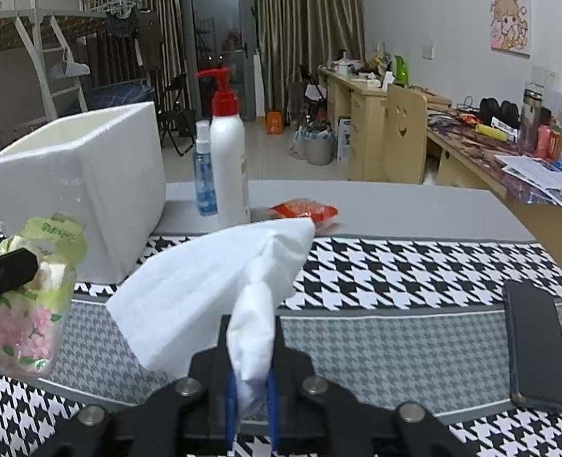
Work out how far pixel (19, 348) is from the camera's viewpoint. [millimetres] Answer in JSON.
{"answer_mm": 113}
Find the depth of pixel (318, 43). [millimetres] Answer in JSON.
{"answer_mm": 3184}
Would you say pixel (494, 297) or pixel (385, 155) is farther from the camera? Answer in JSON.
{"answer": "pixel (385, 155)"}
